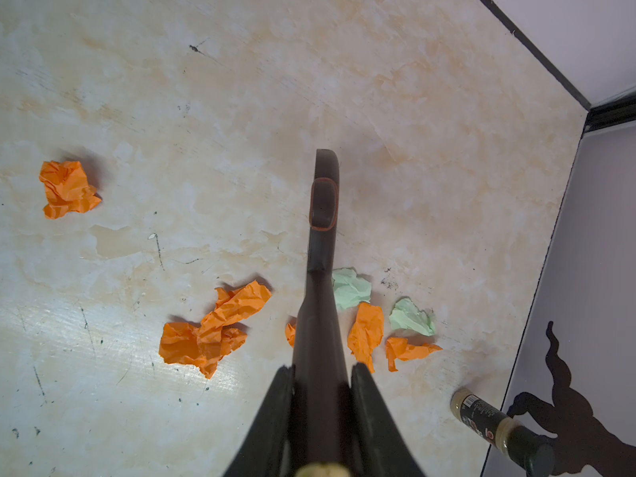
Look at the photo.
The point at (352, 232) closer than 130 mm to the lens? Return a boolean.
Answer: False
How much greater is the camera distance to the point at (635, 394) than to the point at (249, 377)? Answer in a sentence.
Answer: The camera's distance to the point at (635, 394) is greater than its distance to the point at (249, 377) by 53 mm.
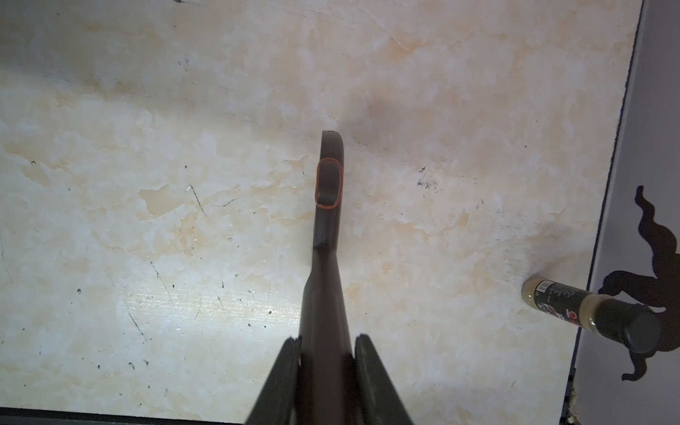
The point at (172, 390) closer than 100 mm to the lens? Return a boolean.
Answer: False
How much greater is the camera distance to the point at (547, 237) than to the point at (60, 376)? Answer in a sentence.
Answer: The camera's distance to the point at (547, 237) is greater than its distance to the point at (60, 376) by 104 mm.
